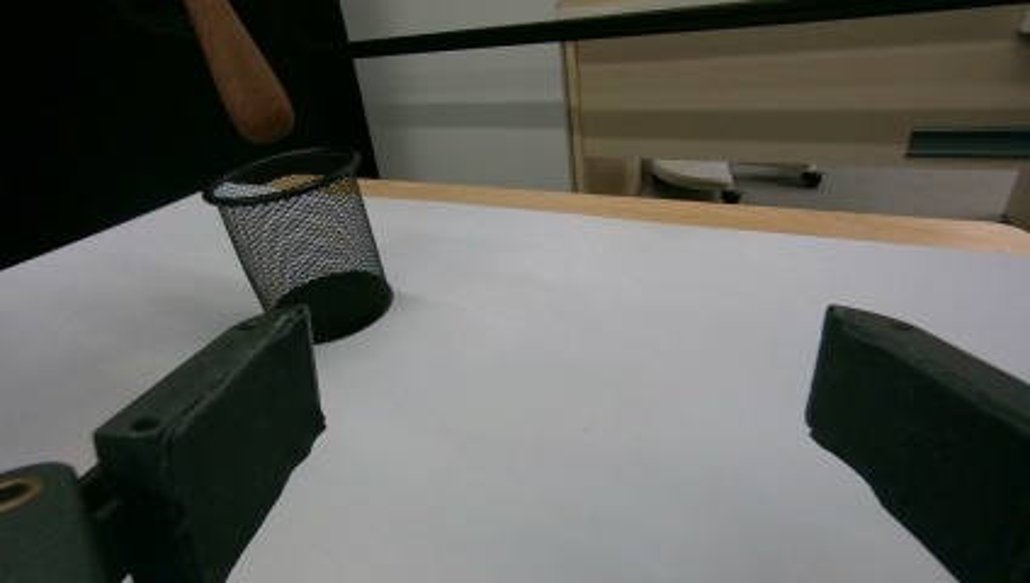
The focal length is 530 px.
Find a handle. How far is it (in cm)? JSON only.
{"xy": [256, 100], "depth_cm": 25.9}
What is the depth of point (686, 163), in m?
1.973
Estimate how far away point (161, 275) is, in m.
0.450
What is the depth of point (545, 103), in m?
1.490
